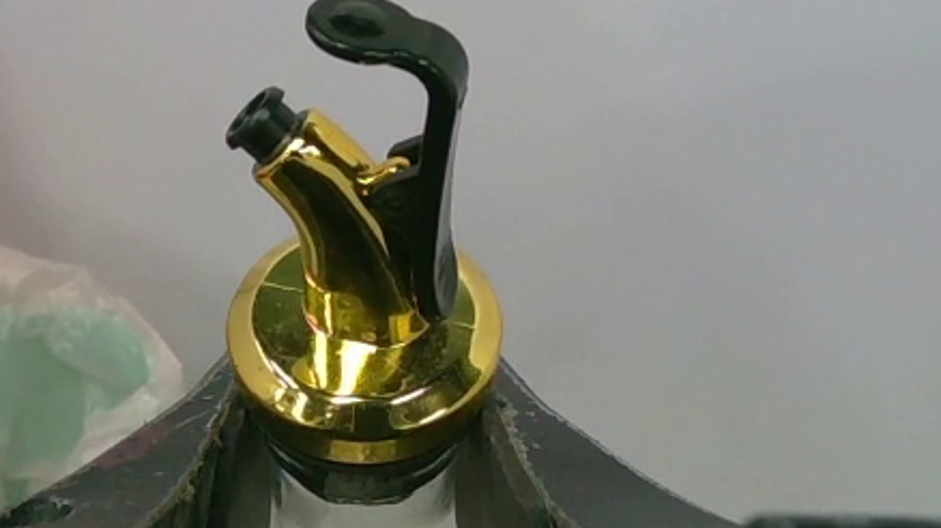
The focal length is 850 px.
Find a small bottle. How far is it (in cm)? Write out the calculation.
Location: (362, 327)
Opposite edges: (235, 369), (495, 369)
Span in the image = 495 - 235 = 260 px
Actual span ~ 3.3 cm
Depth = focal length * actual span / span in the image = 850 * 3.3 / 260 = 10.8 cm
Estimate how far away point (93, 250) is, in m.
0.578
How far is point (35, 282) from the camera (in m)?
0.380
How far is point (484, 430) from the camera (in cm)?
10.4
